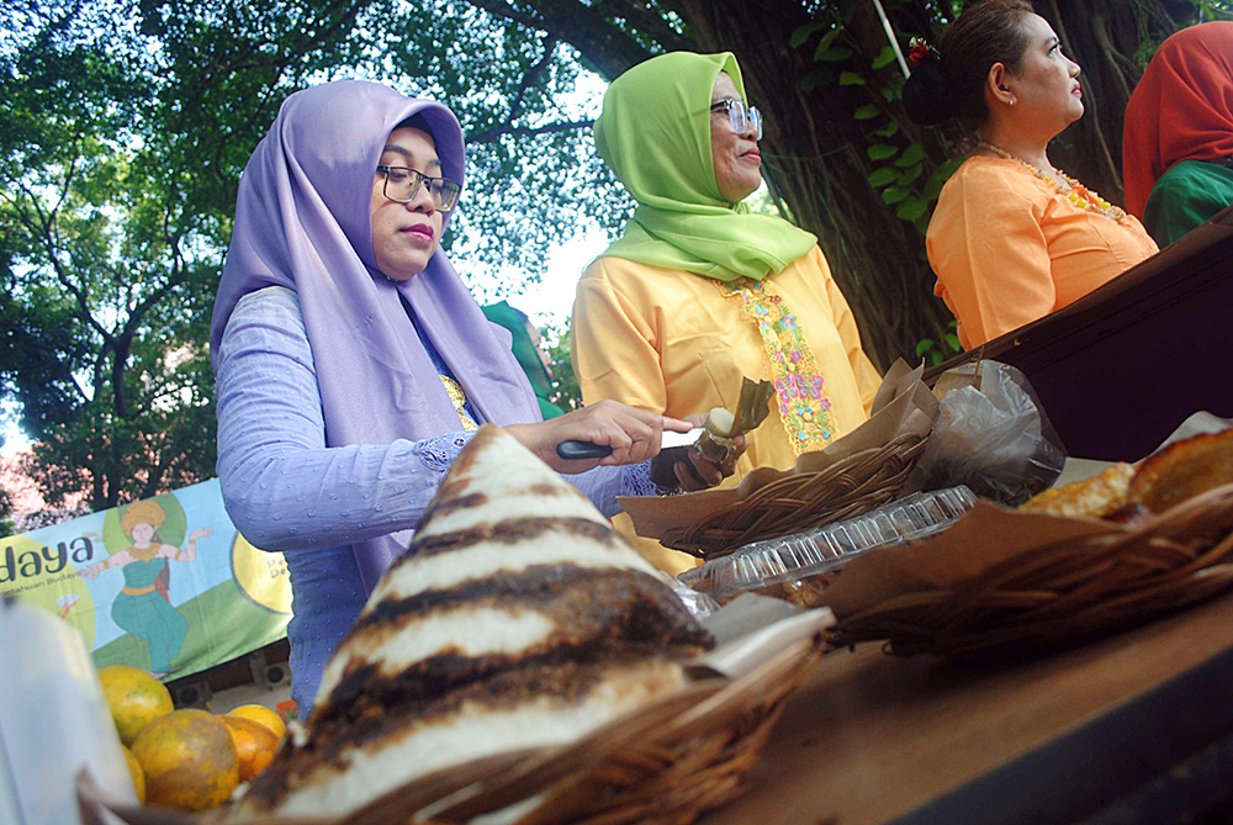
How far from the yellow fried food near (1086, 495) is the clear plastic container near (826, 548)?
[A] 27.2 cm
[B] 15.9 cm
A
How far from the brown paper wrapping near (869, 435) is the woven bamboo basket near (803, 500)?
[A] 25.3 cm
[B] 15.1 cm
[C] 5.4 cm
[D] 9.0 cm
D
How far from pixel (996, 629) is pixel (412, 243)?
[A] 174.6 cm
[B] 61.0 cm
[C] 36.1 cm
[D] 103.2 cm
D
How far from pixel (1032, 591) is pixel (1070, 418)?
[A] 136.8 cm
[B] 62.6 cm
B
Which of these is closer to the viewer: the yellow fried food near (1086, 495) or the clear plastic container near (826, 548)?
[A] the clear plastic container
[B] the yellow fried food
B
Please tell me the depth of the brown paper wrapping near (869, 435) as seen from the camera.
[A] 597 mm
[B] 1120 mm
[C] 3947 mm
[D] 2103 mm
B
